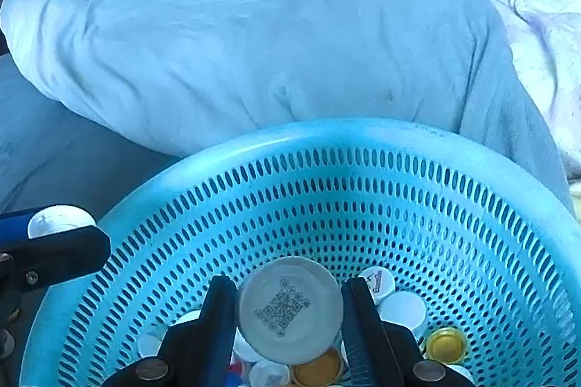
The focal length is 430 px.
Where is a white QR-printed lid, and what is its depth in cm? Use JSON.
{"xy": [289, 321], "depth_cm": 11.4}
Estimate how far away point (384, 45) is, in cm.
45.8
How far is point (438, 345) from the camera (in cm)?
28.0
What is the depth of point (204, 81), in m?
0.60
